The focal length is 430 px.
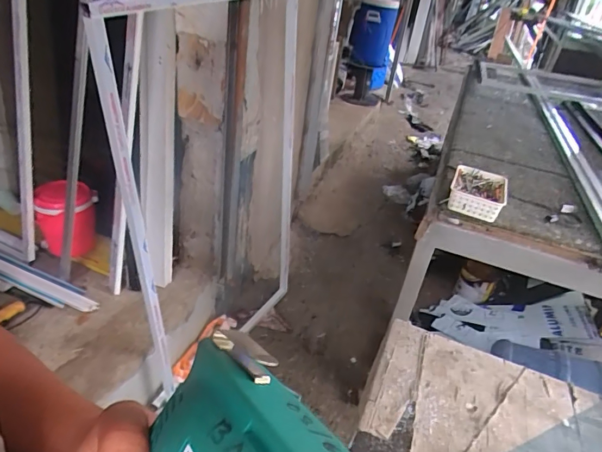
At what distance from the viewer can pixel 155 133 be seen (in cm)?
144.8

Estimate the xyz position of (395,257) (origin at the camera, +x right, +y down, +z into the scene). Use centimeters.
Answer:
(53.0, 17.5, 240.1)

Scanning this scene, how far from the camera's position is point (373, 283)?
2.25 metres

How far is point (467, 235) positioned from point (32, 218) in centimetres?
146.9

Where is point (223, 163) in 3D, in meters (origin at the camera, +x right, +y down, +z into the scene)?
(-0.264, -0.212, 1.450)

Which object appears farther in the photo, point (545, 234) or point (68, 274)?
point (68, 274)

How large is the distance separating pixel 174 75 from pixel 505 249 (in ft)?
3.57

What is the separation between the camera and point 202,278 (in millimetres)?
1661

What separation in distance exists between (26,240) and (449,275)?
70.27 inches

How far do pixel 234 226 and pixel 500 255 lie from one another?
2.947 feet

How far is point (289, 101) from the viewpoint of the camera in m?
1.40

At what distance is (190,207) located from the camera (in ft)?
5.23

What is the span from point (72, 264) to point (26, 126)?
50.0 centimetres

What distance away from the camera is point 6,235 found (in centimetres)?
159.5

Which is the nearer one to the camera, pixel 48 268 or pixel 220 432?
pixel 220 432

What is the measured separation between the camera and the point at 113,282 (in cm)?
153.3

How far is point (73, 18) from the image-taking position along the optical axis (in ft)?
4.53

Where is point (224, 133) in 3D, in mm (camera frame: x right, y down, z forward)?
(-245, -298, 1379)

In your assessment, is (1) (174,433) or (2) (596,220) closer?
(1) (174,433)

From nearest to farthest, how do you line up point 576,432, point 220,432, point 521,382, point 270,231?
point 220,432 → point 576,432 → point 521,382 → point 270,231

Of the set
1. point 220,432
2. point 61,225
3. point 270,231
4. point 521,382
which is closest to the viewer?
point 220,432

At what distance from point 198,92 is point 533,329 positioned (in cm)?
164.3

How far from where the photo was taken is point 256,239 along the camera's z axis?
185.3cm
